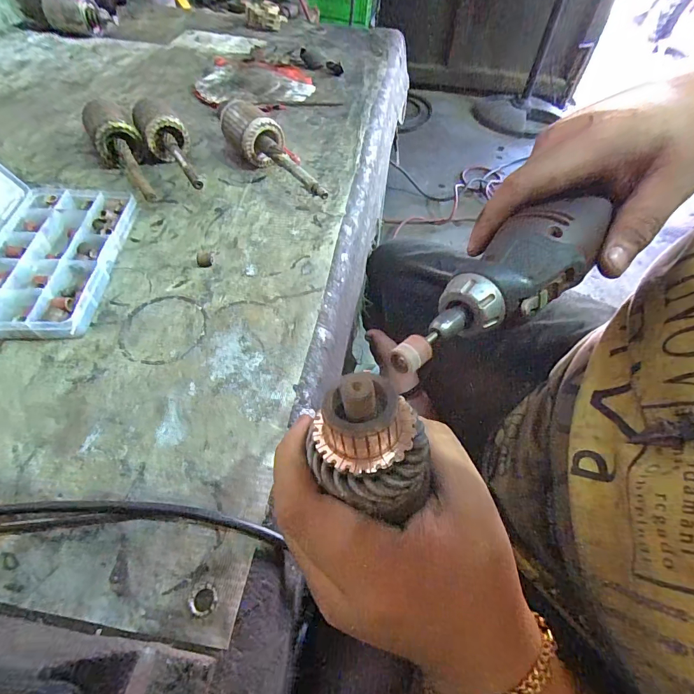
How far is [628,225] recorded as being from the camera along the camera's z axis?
0.596 feet

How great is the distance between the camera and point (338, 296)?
0.351 m

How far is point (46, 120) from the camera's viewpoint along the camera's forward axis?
1.601ft

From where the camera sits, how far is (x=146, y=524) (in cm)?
21.9

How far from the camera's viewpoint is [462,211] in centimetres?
132.0

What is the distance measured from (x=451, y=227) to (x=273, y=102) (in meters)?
0.868

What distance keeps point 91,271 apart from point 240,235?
0.439 ft

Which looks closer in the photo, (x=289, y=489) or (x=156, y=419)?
(x=289, y=489)

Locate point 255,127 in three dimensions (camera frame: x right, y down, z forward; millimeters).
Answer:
(-101, -243, 414)

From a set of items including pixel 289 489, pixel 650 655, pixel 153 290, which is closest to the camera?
pixel 289 489

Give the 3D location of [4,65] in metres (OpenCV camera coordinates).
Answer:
(-0.543, -0.447, 0.593)

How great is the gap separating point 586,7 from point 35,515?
2291 millimetres

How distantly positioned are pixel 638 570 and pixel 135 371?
320 mm

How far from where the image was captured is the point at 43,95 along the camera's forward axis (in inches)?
20.92

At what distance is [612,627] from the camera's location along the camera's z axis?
0.182 meters

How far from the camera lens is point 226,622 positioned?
0.193m

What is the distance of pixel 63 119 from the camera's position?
49.2 cm

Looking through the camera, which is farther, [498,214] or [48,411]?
[48,411]

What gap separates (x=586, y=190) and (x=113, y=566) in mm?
325

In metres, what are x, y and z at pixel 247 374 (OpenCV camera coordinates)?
(-0.075, 0.020, 0.283)

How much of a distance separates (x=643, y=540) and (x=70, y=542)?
294 mm

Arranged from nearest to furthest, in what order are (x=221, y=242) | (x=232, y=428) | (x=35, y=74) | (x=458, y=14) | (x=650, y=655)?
(x=650, y=655), (x=232, y=428), (x=221, y=242), (x=35, y=74), (x=458, y=14)

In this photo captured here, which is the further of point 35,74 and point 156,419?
point 35,74
